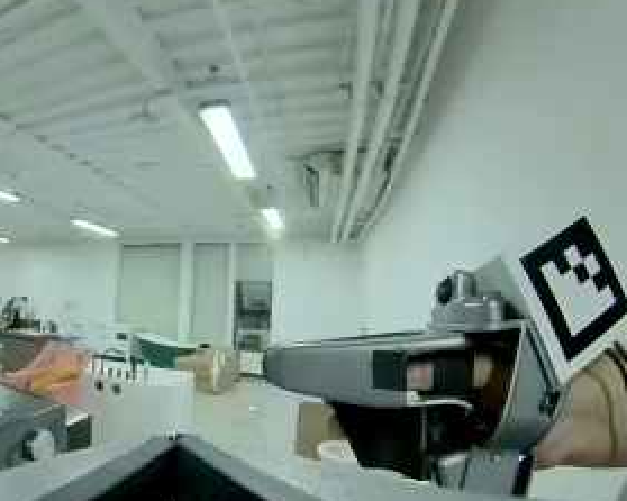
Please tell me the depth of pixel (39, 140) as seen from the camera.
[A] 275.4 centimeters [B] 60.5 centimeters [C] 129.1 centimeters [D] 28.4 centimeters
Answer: A
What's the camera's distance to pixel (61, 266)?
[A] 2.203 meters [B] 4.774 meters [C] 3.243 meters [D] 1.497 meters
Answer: B
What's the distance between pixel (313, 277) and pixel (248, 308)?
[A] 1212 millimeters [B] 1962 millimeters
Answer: A
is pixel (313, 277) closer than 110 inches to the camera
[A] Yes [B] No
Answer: B
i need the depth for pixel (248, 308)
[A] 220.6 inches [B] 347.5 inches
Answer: A
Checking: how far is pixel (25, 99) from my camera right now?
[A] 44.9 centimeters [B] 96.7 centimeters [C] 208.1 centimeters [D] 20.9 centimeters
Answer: C
